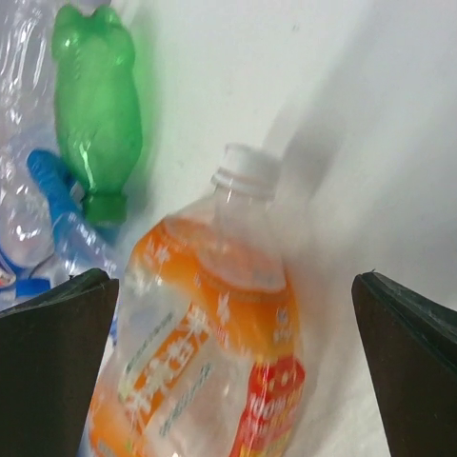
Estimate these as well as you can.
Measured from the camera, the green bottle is 0.29 m away.
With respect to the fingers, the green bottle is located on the left.
